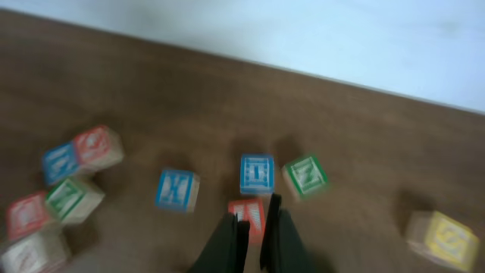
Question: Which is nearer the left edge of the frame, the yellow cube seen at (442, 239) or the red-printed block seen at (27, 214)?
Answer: the red-printed block

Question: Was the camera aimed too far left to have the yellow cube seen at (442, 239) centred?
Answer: yes

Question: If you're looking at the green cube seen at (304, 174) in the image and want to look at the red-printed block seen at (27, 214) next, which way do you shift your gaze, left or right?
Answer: left

